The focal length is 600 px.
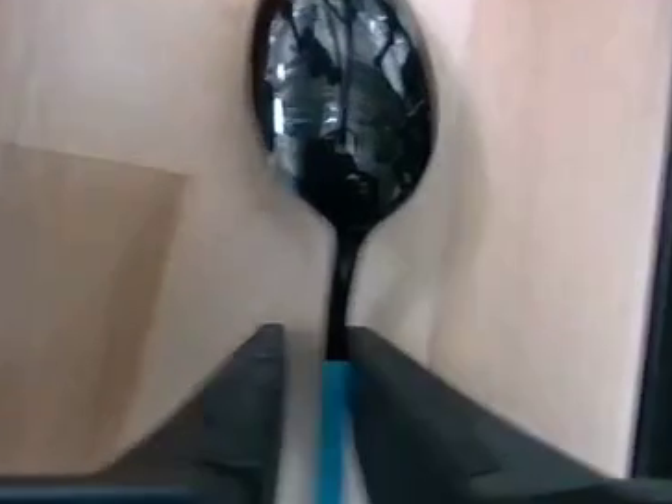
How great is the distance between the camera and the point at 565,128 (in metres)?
0.133

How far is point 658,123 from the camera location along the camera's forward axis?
0.141 metres

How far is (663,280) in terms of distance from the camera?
0.461 ft

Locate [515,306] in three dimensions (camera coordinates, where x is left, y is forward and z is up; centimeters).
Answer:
(-3.7, 13.0, -1.1)

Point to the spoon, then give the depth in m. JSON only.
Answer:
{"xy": [345, 73], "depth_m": 0.105}

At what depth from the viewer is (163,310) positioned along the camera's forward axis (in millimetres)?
104

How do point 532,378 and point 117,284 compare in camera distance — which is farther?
point 532,378

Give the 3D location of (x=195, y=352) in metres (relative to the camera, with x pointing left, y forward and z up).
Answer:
(0.026, 0.106, -0.018)

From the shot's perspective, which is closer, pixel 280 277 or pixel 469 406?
pixel 469 406

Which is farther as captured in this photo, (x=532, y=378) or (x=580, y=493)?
(x=532, y=378)

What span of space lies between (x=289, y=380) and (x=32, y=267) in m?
0.050

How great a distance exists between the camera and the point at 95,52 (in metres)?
0.099

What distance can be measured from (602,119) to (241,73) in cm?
8.0

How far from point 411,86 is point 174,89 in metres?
0.042

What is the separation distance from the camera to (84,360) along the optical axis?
100 mm

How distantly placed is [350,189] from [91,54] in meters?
0.050

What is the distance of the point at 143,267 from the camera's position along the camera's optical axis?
103 millimetres

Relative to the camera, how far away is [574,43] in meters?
0.134
